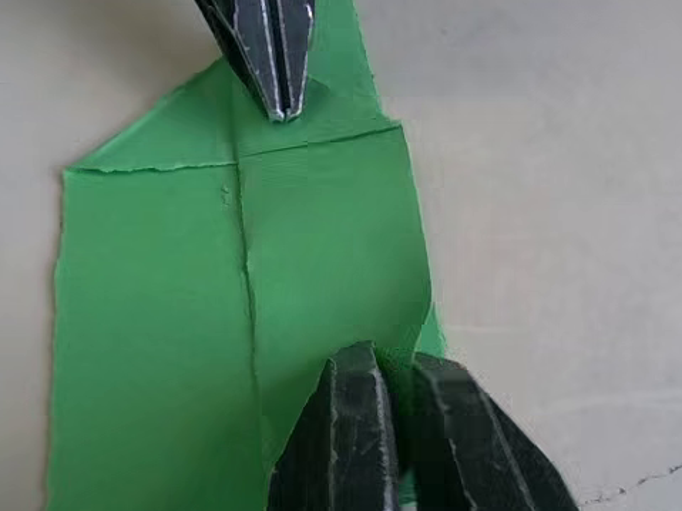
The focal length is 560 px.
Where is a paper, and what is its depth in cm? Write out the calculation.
Pixel: (237, 245)
Endpoints: (56, 287), (419, 222)
Size in the image = √((419 − 56)² + (287 − 222)²) = 369 px
True size ≈ 7.4 cm
Depth = focal length × true size / size in the image = 560 × 7.4 / 369 = 11.2 cm
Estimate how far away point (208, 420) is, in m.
0.098
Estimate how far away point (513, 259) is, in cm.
12.0
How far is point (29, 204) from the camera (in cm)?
11.4
